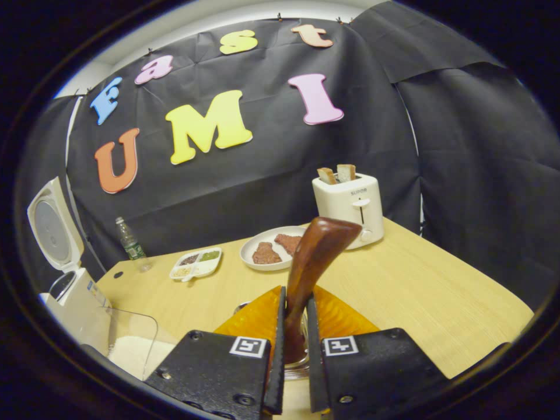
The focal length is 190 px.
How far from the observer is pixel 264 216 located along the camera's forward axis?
714mm

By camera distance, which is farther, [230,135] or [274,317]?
[230,135]

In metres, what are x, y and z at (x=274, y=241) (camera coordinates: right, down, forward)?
(-0.015, 0.097, 0.496)

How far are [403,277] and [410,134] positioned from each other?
77.7 centimetres

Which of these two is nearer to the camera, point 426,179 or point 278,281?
point 278,281

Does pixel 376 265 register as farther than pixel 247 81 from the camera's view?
No

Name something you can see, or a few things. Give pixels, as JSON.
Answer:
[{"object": "wire holder", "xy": [297, 361]}]

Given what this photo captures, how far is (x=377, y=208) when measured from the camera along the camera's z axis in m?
0.347

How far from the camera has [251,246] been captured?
0.498m

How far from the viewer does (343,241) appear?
0.084m

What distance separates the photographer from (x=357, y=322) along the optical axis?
0.079 meters

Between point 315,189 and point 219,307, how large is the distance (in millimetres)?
368

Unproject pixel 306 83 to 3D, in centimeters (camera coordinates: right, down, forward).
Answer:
(9.6, -59.0, 58.7)

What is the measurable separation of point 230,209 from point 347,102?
69.6 cm

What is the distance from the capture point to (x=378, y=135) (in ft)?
2.149

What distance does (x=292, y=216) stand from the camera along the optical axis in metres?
0.726

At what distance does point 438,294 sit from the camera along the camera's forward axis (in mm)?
171

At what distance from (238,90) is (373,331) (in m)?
0.865
